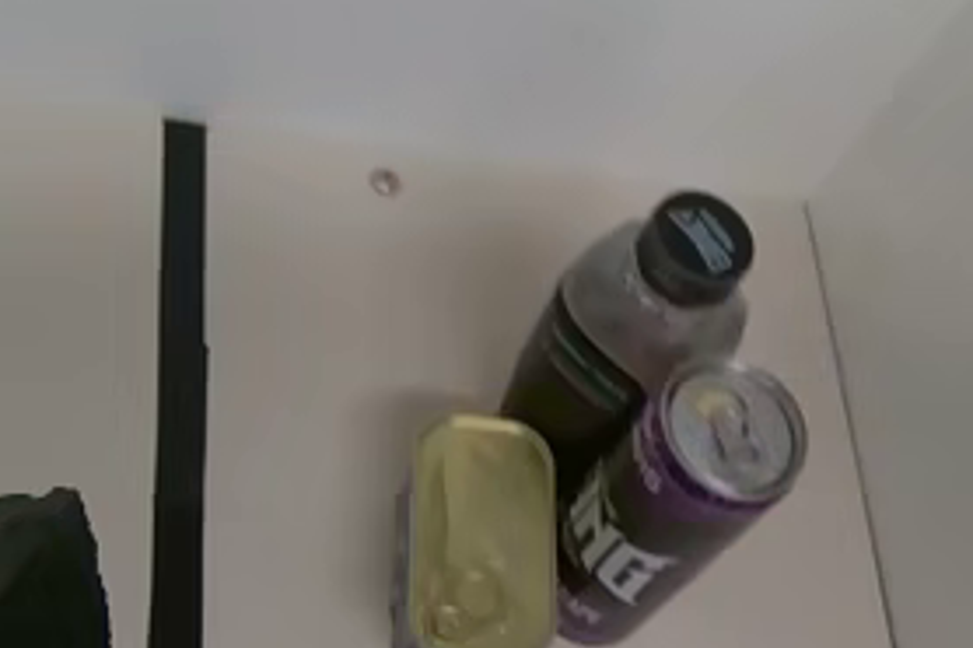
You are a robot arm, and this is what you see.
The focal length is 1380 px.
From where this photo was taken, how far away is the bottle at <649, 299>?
About 487 mm from the camera.

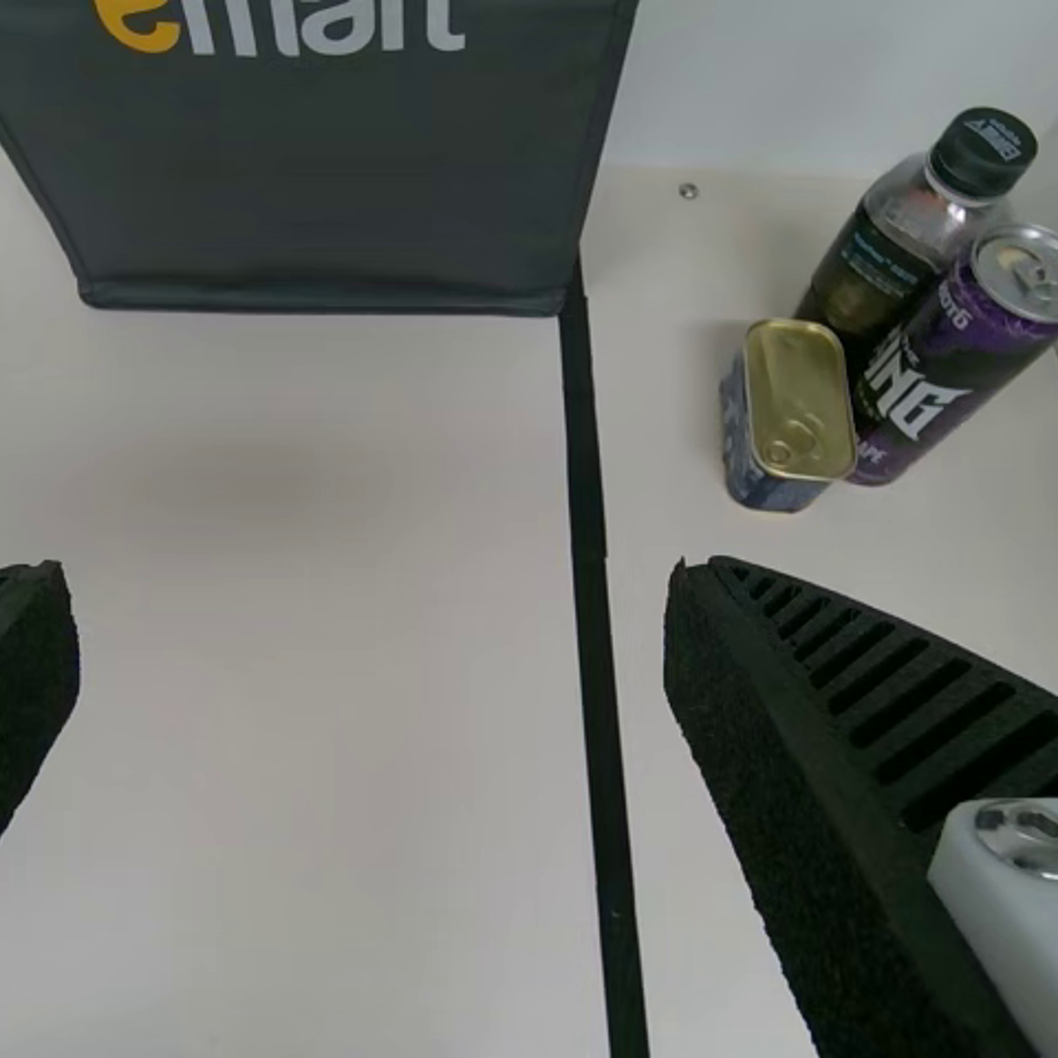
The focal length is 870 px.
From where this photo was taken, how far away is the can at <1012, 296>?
About 367 mm from the camera.

